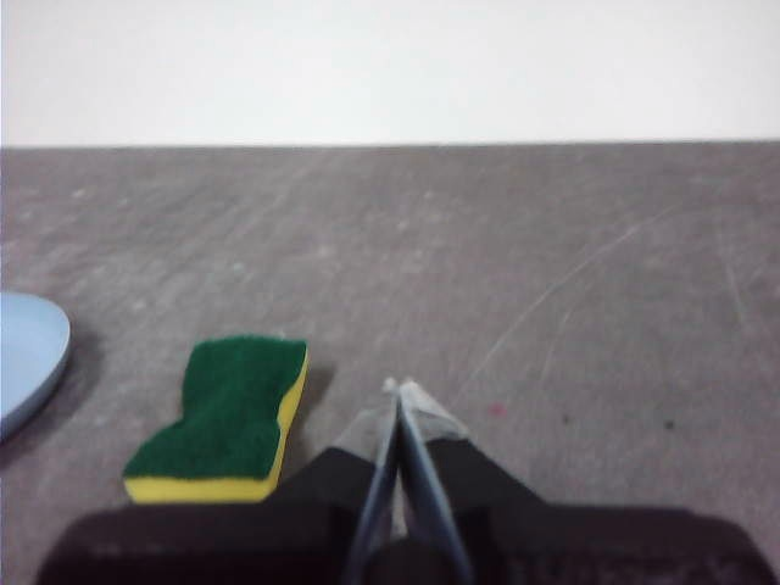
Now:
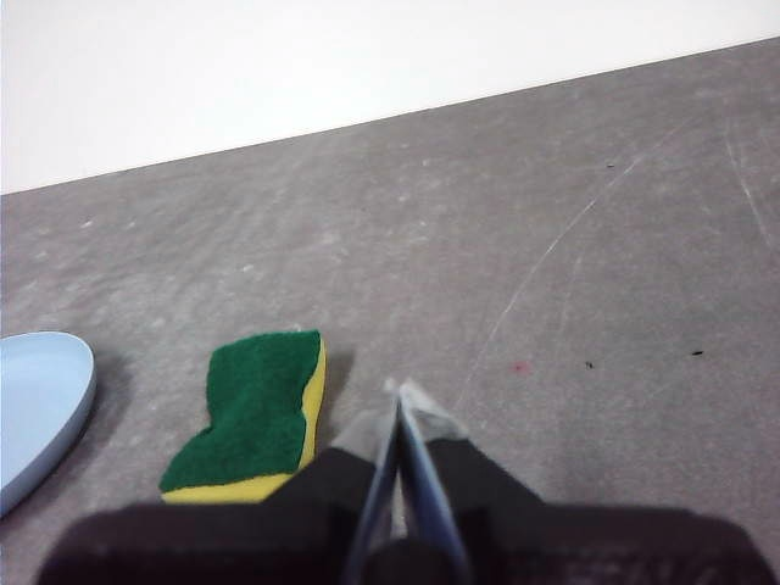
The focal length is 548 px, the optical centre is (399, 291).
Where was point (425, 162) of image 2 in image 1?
[428, 195]
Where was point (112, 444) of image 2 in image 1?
[74, 421]
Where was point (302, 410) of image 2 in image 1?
[278, 417]
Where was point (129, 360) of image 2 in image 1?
[104, 338]
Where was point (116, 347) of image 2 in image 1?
[92, 323]
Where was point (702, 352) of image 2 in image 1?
[674, 425]
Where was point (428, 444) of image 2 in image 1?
on the gripper
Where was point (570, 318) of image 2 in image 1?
[552, 371]
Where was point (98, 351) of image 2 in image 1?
[74, 324]
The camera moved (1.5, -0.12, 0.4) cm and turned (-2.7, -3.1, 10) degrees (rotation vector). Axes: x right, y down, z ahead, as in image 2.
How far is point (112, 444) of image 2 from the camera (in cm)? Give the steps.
Same point in image 1: (74, 421)
Lens distortion: small
With the camera's turn undone = (74, 421) rotated by (2.7, 3.1, -10) degrees = (140, 440)
Disparity in x = 140 − 112 = 28 px
Pixels from centre = 140 − 399 = -259 px
Depth = (focal length × move right − pixels from centre × move ahead) ÷ disparity = (548 × 1.5 − (-259) × 0.4) ÷ 28 = (822 − (-103.6)) ÷ 28 = 925.6 ÷ 28 = 33.1 cm
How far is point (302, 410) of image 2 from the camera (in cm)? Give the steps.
Same point in image 1: (278, 417)
Lens distortion: small
With the camera's turn undone = (278, 417) rotated by (2.7, 3.1, -10) degrees = (331, 405)
Disparity in x = 331 − 302 = 29 px
Pixels from centre = 331 − 399 = -68 px
Depth = (focal length × move right − pixels from centre × move ahead) ÷ disparity = (548 × 1.5 − (-68) × 0.4) ÷ 29 = (822 − (-27.2)) ÷ 29 = 849.2 ÷ 29 = 29.3 cm
